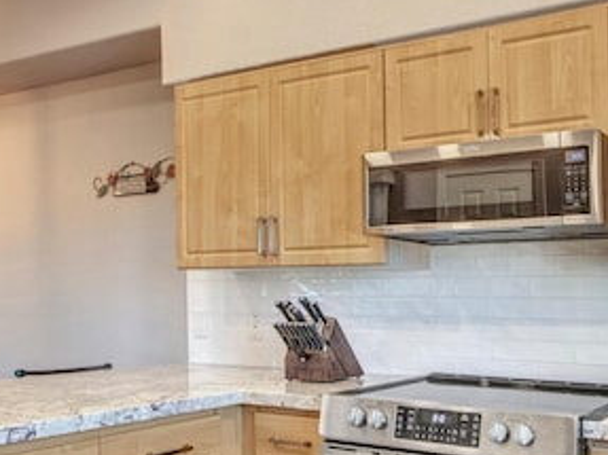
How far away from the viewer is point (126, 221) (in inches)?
158

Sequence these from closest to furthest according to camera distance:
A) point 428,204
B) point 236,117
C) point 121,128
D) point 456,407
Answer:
point 456,407, point 428,204, point 236,117, point 121,128

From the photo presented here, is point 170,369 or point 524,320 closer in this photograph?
point 524,320

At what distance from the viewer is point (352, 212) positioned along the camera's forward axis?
258 centimetres

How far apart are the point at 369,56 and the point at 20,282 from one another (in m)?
2.81

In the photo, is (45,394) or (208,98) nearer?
(45,394)

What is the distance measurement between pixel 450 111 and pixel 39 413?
1485 mm

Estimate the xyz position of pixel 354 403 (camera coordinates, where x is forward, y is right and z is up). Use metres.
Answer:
(2.11, 0.15, -0.52)

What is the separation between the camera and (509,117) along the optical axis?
2229mm

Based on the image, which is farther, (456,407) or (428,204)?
(428,204)

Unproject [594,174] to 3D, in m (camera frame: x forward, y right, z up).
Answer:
(1.93, 0.80, 0.15)

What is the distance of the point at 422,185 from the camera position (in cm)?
230

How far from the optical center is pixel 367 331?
2.88m

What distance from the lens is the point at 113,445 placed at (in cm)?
209

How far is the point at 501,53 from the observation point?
7.45 ft

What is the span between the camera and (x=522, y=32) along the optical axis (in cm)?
223

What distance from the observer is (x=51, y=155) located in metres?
4.39

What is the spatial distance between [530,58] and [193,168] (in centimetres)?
145

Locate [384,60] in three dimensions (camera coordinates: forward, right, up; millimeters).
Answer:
(2551, 288, 569)

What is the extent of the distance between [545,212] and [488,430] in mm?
650

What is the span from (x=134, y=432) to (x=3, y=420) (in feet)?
1.17

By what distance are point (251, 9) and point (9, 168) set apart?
225 centimetres

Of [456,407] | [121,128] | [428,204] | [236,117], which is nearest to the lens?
[456,407]
